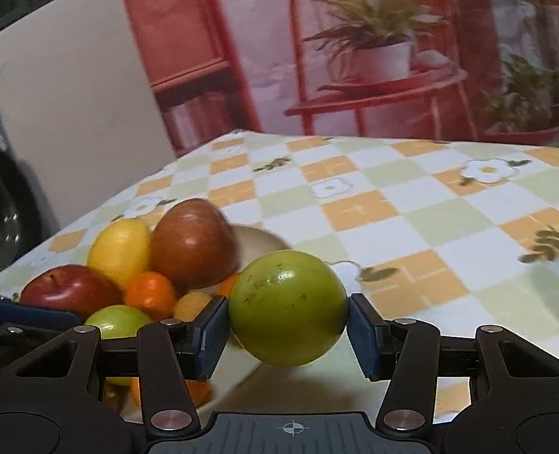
Please tell me the depth of the green fruit at pixel (289,308) as seen from the camera. Give it in centimeters. Reply in plain English.
Answer: 13.0cm.
Please tell me the depth of point (76,286) as seen from the camera. Give it in centimeters. Reply in plain English.
Answer: 22.5cm.
Please tell me the depth of point (329,194) as seen from the camera. Give it in centimeters. Reply in plain English.
Answer: 37.4cm.
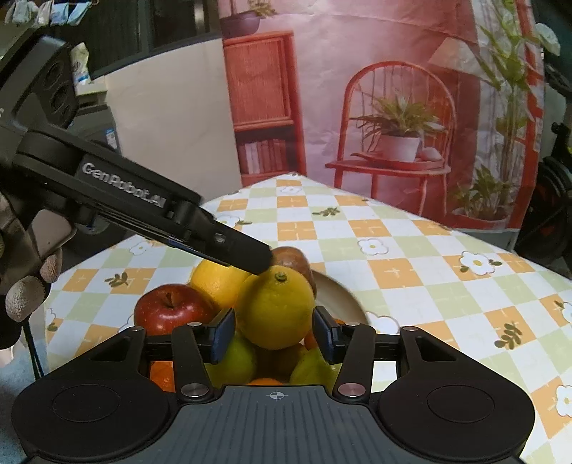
Please tell me the depth of the yellow lemon at pixel (275,308) as seen from the camera. Give it in centimeters. Reply in plain English.
Answer: 15.2cm.
Please tell me the depth of the fruit bowl at pixel (339,296) as seen from the camera. Give it in centimeters. Reply in plain English.
Answer: 23.6cm.
Please tell me the depth of the orange-yellow citrus at pixel (218,282) as seen from the camera. Give it in centimeters. Reply in plain English.
Answer: 23.0cm.
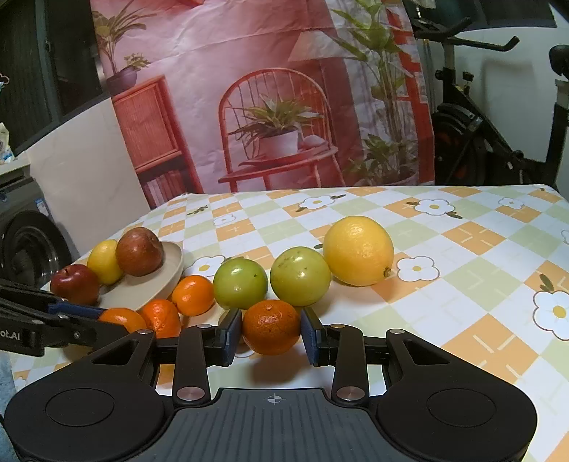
Please tell me the depth of the checked tablecloth at pixel (466,251) as seen from the camera. Give it in centimeters. Reply in plain English.
Answer: 21.9cm.
Please tell me the depth of point (416,214) as seen from the camera. Give it in centimeters. Reply in plain English.
Answer: 31.1cm.
Please tell me the depth of point (449,103) as seen from the camera. Give it in centimeters. Reply in plain English.
Answer: 98.1cm.
